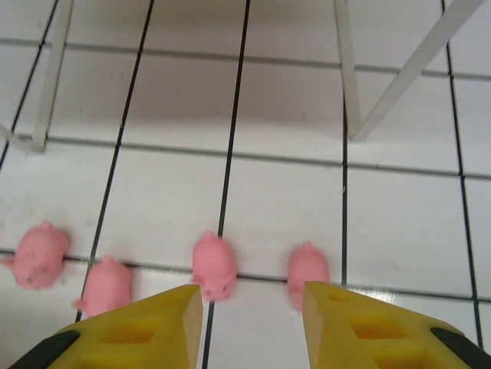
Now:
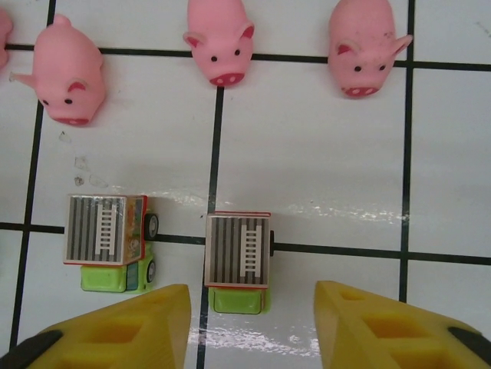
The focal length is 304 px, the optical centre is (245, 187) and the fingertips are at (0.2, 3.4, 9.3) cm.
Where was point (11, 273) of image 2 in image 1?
out of view
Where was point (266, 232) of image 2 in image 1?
out of view
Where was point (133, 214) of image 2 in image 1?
out of view
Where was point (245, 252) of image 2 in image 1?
out of view
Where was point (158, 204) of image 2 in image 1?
out of view
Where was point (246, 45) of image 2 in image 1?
[231, 280]
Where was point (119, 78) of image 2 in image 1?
[140, 287]
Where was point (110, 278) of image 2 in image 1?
out of view
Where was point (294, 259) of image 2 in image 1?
out of view
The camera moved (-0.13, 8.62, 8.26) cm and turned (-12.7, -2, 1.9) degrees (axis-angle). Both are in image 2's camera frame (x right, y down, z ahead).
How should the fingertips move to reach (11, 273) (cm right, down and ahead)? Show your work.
Same point in image 1: out of view, so can't triangulate
Estimated depth ≈ 16.1 cm
Right of the camera = (x - centre x) * depth / focal length = (11 - 245) * 16.1 / 304 = -12.4 cm
Down from the camera = (y - centre y) * depth / focal length = (273 - 187) * 16.1 / 304 = 4.6 cm
From the fingertips = (right, down, depth) - fingertips = (-12.4, 4.6, 16.1) - (0.2, 3.4, 9.3) = (-12.6, 1.2, 6.8) cm
If I closed now, would that point be between the fingertips? no
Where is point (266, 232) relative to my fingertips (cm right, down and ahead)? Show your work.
Same point in image 1: out of view, so can't triangulate
Estimated depth ≈ 12.7 cm
Right of the camera = (x - centre x) * depth / focal length = (266 - 245) * 12.7 / 304 = 0.9 cm
Down from the camera = (y - centre y) * depth / focal length = (232 - 187) * 12.7 / 304 = 1.9 cm
From the fingertips = (right, down, depth) - fingertips = (0.9, 1.9, 12.7) - (0.2, 3.4, 9.3) = (0.7, -1.5, 3.4) cm
If I closed now, would that point be between the fingertips? no
